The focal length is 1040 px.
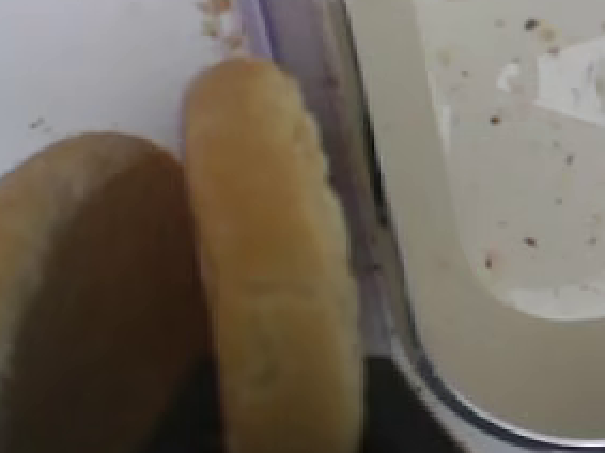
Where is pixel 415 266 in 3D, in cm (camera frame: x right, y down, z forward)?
(1.9, 0.7, 17.8)

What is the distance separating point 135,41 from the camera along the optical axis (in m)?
0.17

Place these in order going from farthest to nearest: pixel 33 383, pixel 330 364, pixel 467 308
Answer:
pixel 467 308 → pixel 33 383 → pixel 330 364

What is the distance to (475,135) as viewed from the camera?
174 mm

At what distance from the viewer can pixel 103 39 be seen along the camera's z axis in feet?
0.57

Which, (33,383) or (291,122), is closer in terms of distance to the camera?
(291,122)

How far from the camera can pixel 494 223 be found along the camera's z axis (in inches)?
7.12

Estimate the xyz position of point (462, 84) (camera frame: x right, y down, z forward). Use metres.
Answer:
(0.026, -0.023, 0.170)

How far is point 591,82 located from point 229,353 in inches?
3.91

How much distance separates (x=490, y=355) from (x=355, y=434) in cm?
8.9

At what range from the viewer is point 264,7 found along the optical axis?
170 millimetres

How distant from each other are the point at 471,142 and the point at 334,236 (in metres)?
0.08

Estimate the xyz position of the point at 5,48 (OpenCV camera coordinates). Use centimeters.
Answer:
(-5.0, -3.0, 17.7)

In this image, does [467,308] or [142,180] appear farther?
[467,308]

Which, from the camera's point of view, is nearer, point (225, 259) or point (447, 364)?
point (225, 259)

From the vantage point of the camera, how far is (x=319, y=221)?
95mm

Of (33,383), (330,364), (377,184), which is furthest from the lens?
(377,184)

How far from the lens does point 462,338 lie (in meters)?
0.18

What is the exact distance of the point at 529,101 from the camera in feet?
0.56

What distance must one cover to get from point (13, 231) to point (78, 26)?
0.06 meters

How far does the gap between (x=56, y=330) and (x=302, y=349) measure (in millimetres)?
45

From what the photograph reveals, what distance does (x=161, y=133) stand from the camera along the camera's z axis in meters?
0.18

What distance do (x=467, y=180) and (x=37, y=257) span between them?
82 mm
